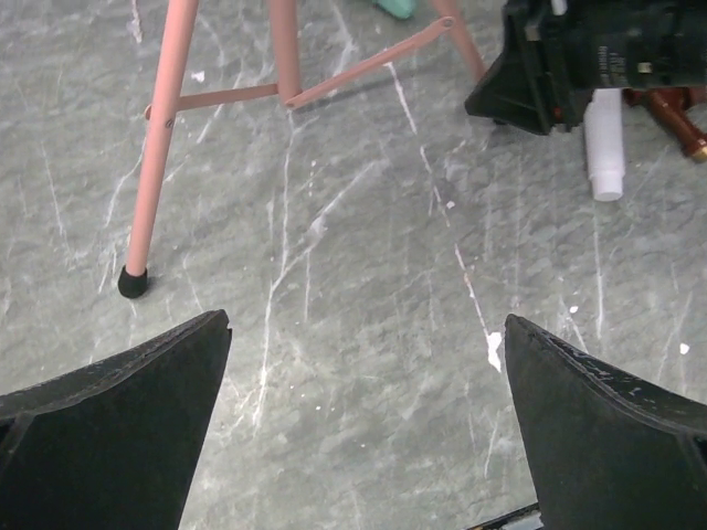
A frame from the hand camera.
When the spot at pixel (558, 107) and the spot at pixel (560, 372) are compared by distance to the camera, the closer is the spot at pixel (560, 372).
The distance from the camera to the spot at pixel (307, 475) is 35.6 centimetres.
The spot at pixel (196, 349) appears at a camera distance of 12.7 centimetres.
